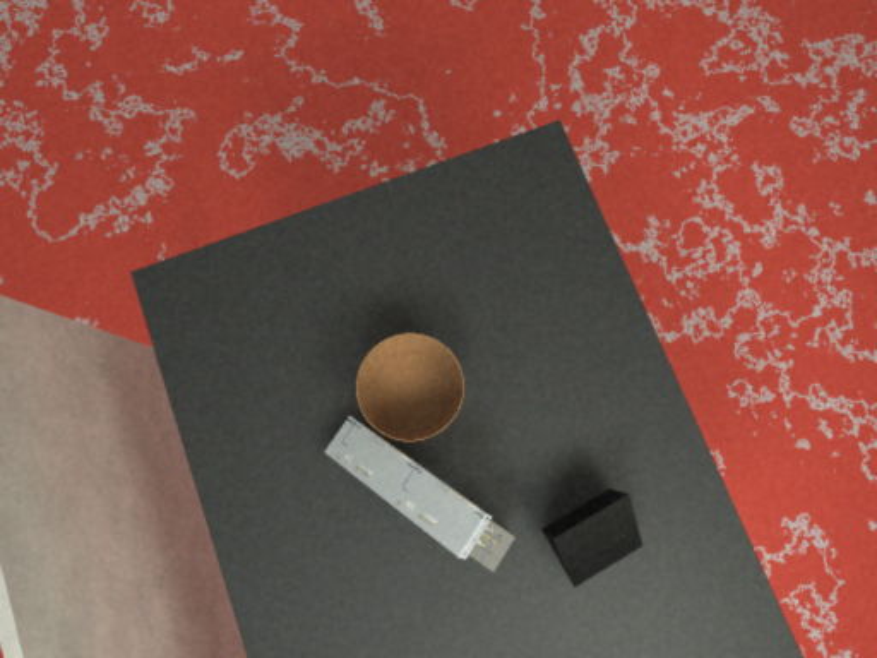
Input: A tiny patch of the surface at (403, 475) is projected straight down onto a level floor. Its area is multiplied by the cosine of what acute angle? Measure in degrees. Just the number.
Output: 25
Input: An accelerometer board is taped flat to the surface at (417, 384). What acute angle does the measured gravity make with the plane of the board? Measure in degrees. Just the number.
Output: 90
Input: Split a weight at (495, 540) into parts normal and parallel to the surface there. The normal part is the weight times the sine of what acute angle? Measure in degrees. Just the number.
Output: 89
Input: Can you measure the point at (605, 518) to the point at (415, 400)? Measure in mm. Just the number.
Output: 312
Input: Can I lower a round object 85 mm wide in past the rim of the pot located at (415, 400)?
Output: Yes
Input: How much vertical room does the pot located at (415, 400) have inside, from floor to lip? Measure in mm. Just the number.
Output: 78
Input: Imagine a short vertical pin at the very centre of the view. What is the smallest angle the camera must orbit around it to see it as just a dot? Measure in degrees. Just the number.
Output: 11
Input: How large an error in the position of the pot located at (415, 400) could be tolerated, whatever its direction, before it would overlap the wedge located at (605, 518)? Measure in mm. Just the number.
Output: 200
